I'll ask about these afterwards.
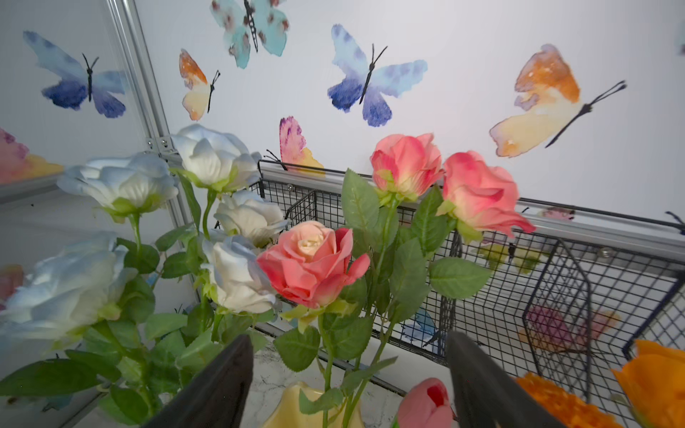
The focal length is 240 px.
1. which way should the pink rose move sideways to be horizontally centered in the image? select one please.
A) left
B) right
A)
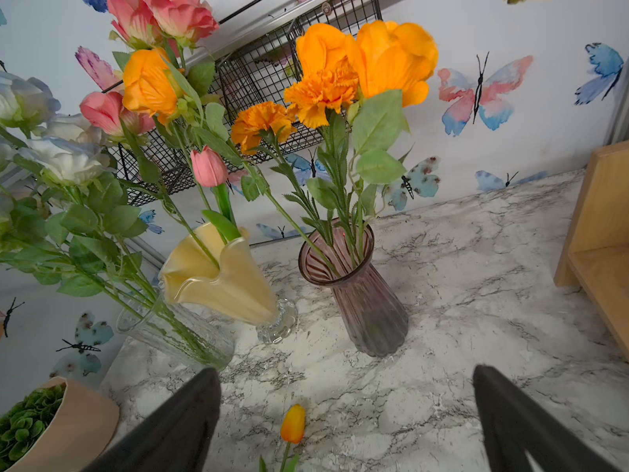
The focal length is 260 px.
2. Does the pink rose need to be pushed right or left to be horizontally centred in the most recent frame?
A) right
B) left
A)
